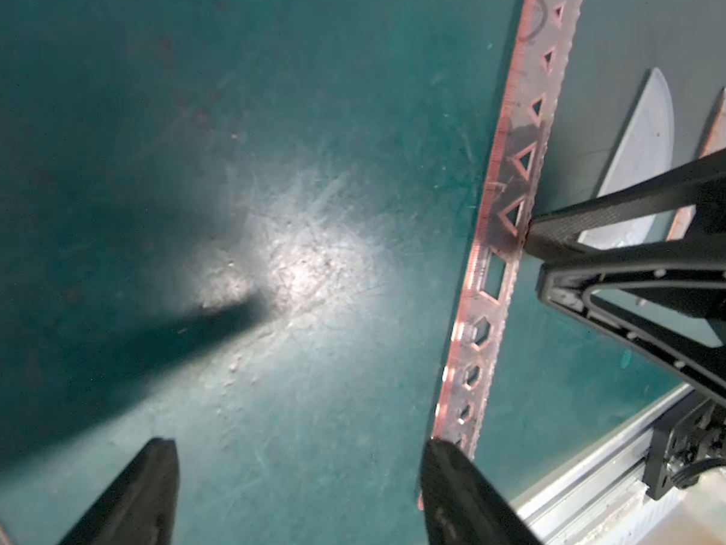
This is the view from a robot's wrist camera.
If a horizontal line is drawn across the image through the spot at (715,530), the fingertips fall above it.
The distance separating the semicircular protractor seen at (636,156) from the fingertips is 21 centimetres.
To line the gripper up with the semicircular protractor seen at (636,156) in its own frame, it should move 16 centimetres right and 3 centimetres up.
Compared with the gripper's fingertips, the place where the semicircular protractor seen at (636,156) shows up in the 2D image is higher.
